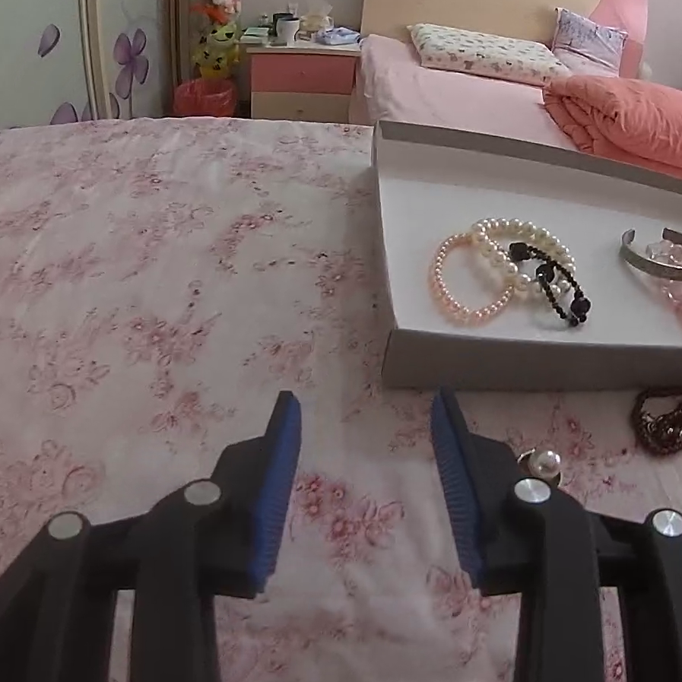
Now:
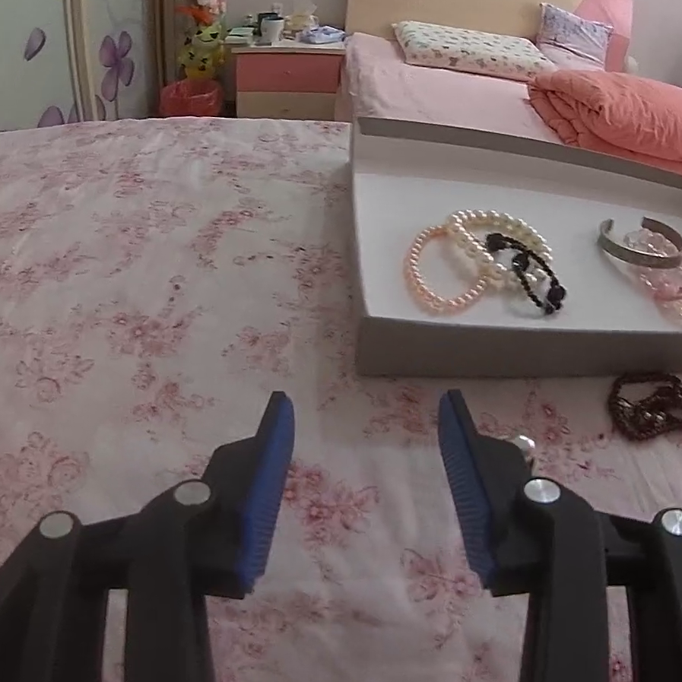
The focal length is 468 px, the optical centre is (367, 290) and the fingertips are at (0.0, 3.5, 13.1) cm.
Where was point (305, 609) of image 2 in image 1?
[329, 626]
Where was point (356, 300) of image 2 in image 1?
[382, 310]
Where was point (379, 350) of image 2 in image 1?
[404, 362]
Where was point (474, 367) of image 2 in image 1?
[499, 380]
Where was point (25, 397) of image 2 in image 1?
[38, 403]
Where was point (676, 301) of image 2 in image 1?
out of view
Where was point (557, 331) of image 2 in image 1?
[581, 345]
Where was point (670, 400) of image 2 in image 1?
out of view
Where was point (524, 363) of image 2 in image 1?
[549, 377]
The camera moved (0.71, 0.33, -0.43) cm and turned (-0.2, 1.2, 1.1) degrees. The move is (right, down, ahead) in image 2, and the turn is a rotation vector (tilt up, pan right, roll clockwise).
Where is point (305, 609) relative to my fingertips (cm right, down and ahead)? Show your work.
In image 1: (329, 626)
Lens distortion: too large to triangulate
Depth by eye ≈ 12.1 cm
Right of the camera ≈ -1.9 cm
Down from the camera ≈ 10.0 cm
Offset = (right, down, depth) - fingertips = (-1.9, 10.0, 12.1) - (0.0, 3.5, 13.1) = (-1.9, 6.5, -1.0) cm
Between the fingers? no
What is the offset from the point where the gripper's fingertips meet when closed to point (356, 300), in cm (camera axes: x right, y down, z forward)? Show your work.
In image 1: (382, 310)
Lens distortion: small
Corrected for the turn = (382, 310) rotated by (0.2, -1.2, -1.1) degrees = (373, 308)
Parallax in x = 373 - 356 = 17 px
Pixels from centre = 373 - 367 = 6 px
Depth = (focal length × move right - pixels from centre × move ahead) / parallax = (468 × 0.71 - 6 × (-0.43)) / 17 = (332.28 - (-2.58)) / 17 = 334.86 / 17 = 19.7 cm
Right of the camera = (x - centre x) × depth / focal length = (356 - 367) × 19.7 / 468 = -0.5 cm
Down from the camera = (y - centre y) × depth / focal length = (300 - 290) × 19.7 / 468 = 0.4 cm
Offset = (right, down, depth) - fingertips = (-0.5, 0.4, 19.7) - (0.0, 3.5, 13.1) = (-0.5, -3.1, 6.6) cm
Between the fingers? no
